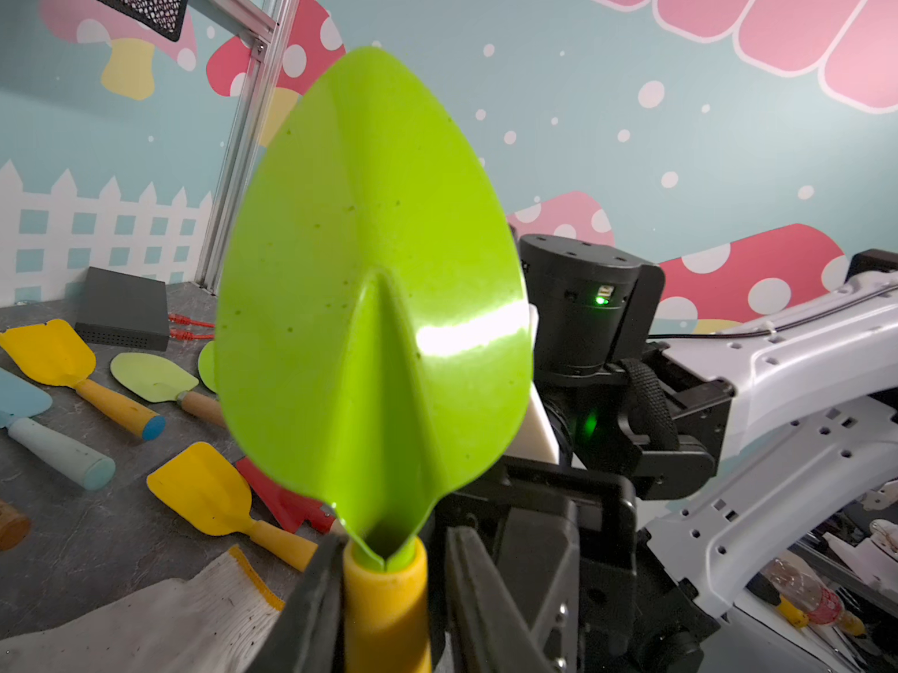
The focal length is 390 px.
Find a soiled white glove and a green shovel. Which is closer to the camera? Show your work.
Soiled white glove: pixel (177, 639), depth ~ 26.4 cm
Green shovel: pixel (373, 364), depth ~ 7.3 cm
Compare the depths: 7.3 < 26.4
Closer to the camera: green shovel
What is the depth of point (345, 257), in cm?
7.3
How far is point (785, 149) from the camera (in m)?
0.491
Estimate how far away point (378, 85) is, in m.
0.078
